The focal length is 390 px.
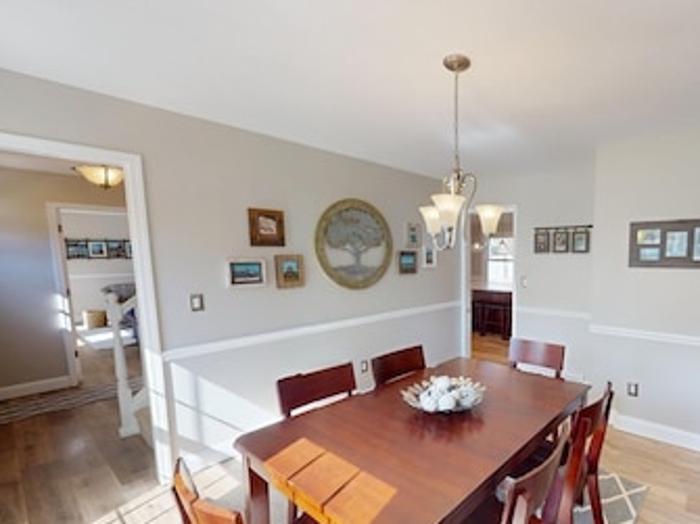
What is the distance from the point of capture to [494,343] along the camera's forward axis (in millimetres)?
5950

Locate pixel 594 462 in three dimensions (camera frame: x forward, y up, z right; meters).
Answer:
(1.47, -0.92, 1.11)

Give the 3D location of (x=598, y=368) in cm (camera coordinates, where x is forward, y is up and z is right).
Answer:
(279, -91, 212)

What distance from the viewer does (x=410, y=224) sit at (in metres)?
4.23

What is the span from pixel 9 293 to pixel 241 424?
3.17 meters

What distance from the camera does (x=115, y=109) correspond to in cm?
283

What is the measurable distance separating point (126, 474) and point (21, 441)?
124 centimetres

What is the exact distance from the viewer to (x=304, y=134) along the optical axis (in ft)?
10.8

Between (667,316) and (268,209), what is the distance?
10.3ft

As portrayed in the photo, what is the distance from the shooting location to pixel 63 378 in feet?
17.6

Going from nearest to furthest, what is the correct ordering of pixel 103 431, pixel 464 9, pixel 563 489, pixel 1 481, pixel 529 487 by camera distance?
1. pixel 529 487
2. pixel 563 489
3. pixel 464 9
4. pixel 1 481
5. pixel 103 431

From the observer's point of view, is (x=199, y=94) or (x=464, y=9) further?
(x=199, y=94)

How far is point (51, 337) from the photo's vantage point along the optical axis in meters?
5.30

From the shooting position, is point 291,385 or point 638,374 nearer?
point 291,385

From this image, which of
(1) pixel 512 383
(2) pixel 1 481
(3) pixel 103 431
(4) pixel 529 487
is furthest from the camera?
(3) pixel 103 431

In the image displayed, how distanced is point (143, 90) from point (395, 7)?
1.69 m

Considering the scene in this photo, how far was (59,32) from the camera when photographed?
2.16 m

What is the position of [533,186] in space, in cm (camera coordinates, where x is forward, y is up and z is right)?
(374, 79, 196)

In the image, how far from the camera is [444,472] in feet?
4.16

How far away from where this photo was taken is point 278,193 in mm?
3392

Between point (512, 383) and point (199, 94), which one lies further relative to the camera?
point (199, 94)

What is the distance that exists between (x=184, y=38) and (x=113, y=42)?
320mm

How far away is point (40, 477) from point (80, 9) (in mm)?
2861
